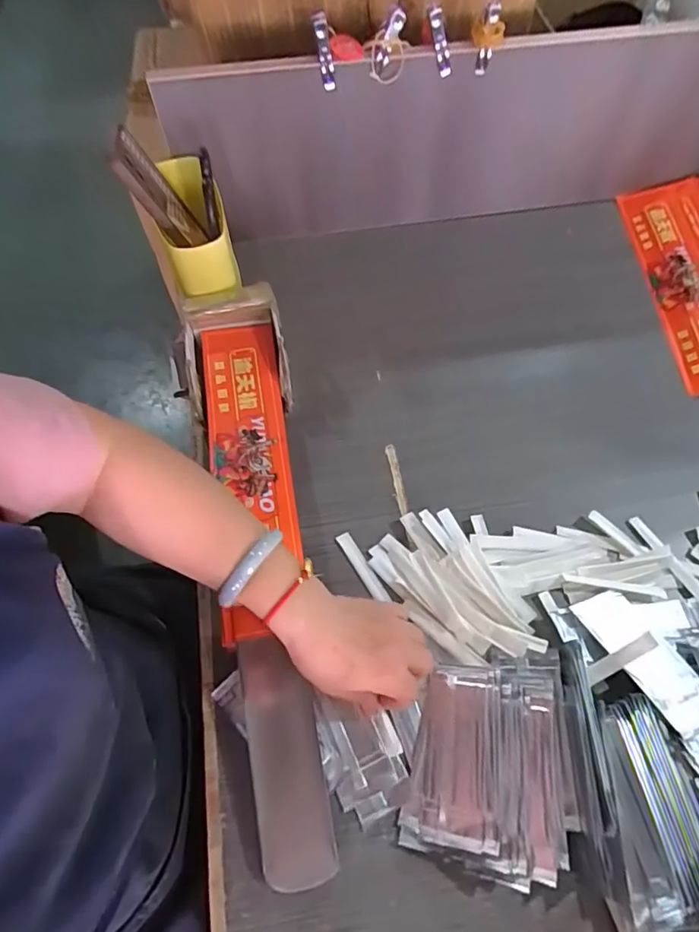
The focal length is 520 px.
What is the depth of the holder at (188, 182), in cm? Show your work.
Edge pixels: (177, 157), (211, 295)
Real size ≈ 16.1 cm
Size in the image = sqrt((211 - 177)^2 + (295 - 157)^2) = 142 px
Distance from the camera = focal length * real size / size in the image = 520 * 16.1 / 142 = 59.0 cm
